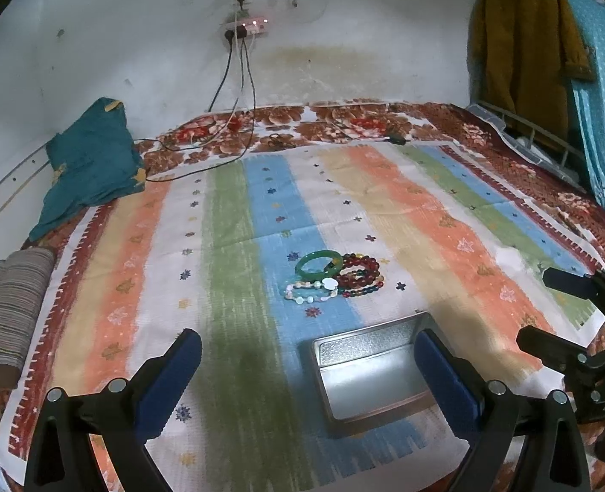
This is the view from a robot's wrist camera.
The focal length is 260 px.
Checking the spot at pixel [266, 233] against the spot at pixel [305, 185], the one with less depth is the spot at pixel [266, 233].
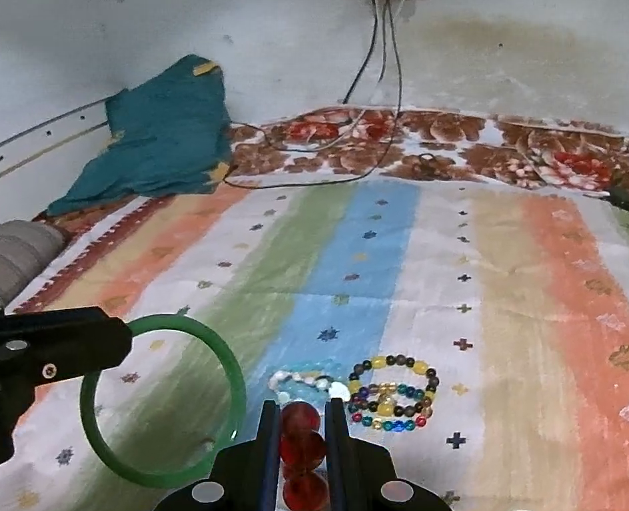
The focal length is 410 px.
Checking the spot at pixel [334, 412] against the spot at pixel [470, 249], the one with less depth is the spot at pixel [334, 412].
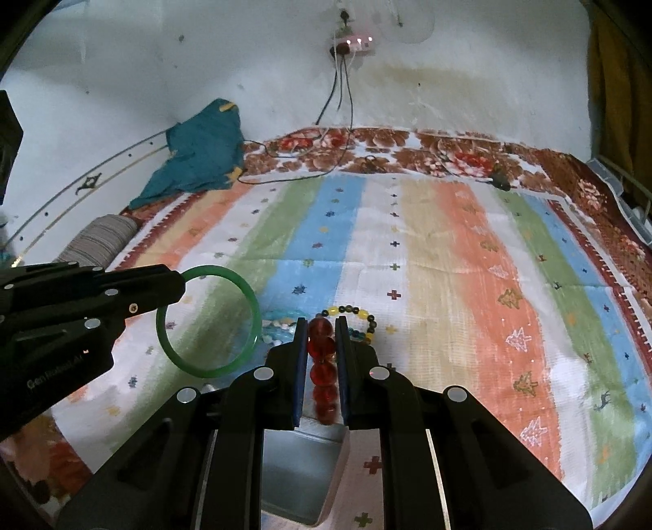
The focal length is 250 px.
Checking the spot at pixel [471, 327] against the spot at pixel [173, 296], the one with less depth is the spot at pixel [173, 296].
